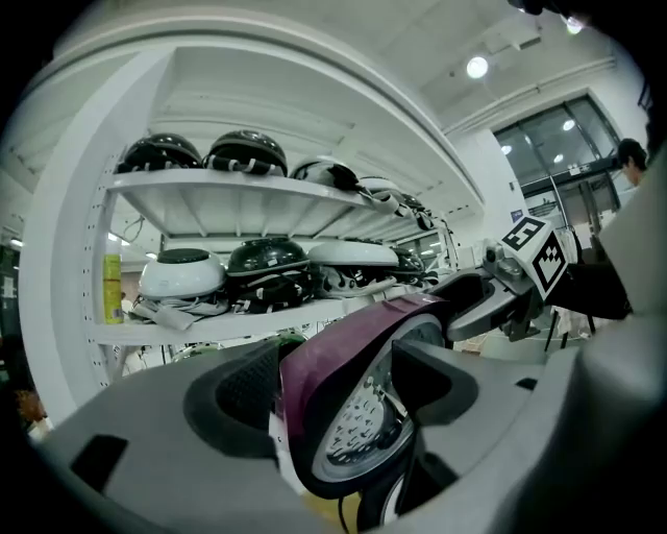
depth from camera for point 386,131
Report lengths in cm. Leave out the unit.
105.4
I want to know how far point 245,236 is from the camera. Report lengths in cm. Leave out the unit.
88.3
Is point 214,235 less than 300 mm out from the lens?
nope
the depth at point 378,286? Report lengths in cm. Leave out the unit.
55.6
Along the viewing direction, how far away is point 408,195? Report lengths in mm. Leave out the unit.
1022
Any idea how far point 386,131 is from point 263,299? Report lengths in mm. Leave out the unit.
1500
